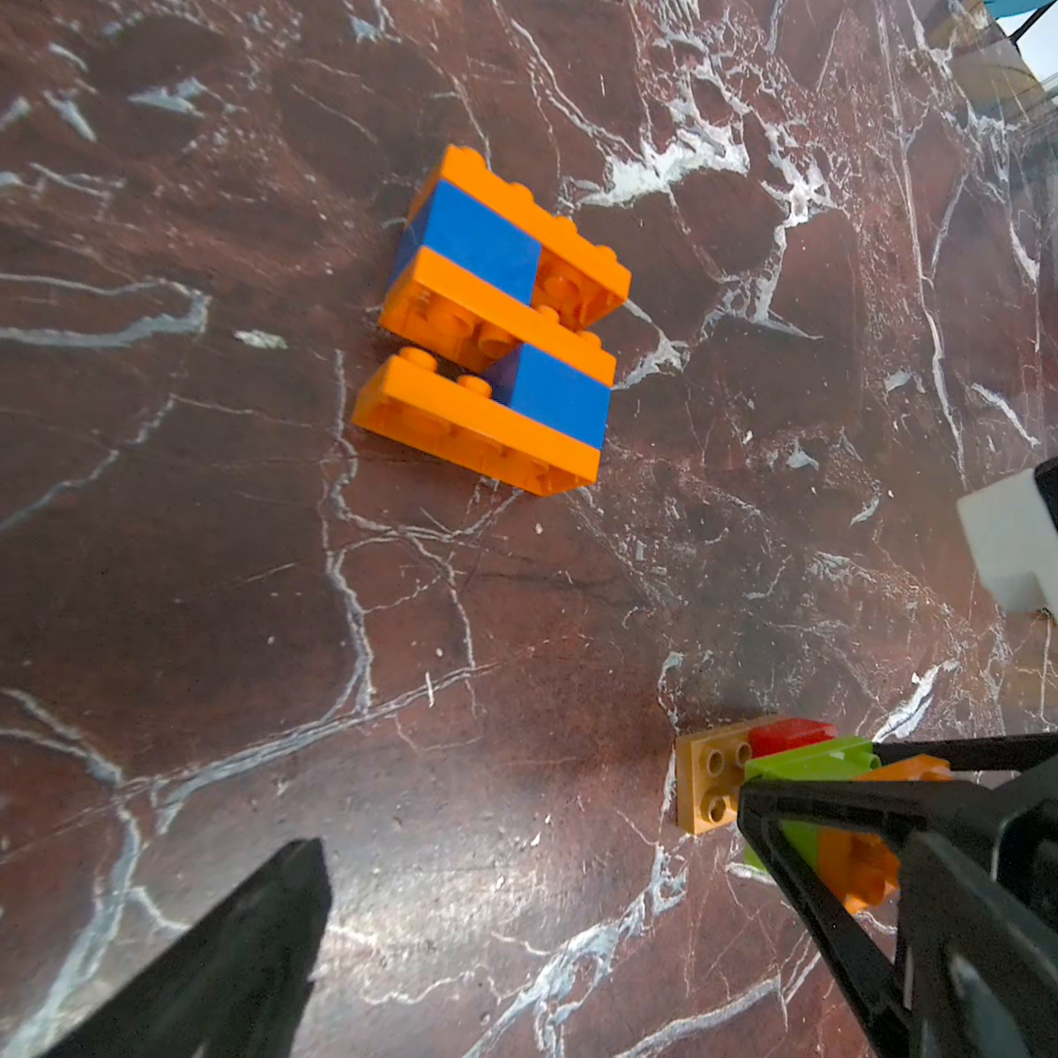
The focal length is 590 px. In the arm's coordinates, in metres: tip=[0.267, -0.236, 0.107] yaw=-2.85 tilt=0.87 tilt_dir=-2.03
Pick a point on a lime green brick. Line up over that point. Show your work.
Lime green brick: at (828, 762)
Where the gripper would land: (401, 753)
Gap right in the picture ≈ 0.137 m
Gap up in the picture ≈ -0.014 m
Picture right, in the arm's axes = (cos(yaw), sin(yaw)) = (cos(-2.85), sin(-2.85)) = (-0.958, -0.287)
Picture up, in the arm's axes = (-sin(yaw), cos(yaw)) = (0.287, -0.958)
Move = gap right × picture right + gap up × picture up = 0.137 × (-0.958, -0.287) + (-0.014) × (0.287, -0.958) = (-0.135, -0.026) m
Target = tip + move = (0.267, -0.236) + (-0.135, -0.026) = (0.132, -0.262) m
Length of the move = √((-0.135)² + (-0.026)²) = 0.137 m
Lined up before moving (within 0.02 m)? 0.137 ≥ 0.02, so no
